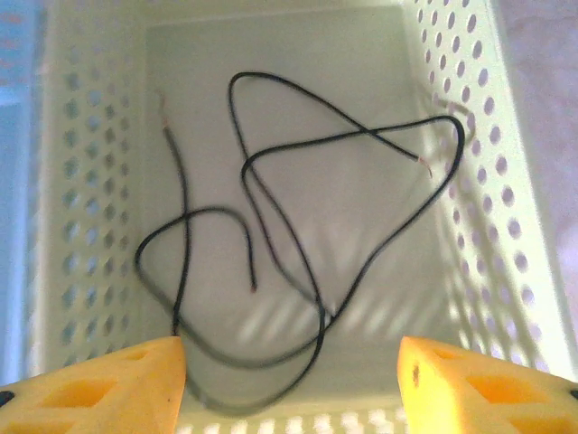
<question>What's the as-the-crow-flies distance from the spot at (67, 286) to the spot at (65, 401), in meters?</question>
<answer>0.101 m</answer>
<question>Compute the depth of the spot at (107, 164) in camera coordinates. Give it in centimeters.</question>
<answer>19.5 cm</answer>
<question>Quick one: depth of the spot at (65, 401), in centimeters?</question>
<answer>6.7 cm</answer>
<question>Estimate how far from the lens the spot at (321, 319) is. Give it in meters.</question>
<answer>0.212 m</answer>
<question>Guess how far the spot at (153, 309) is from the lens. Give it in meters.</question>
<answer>0.216 m</answer>
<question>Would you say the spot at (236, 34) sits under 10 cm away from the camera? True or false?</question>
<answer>False</answer>
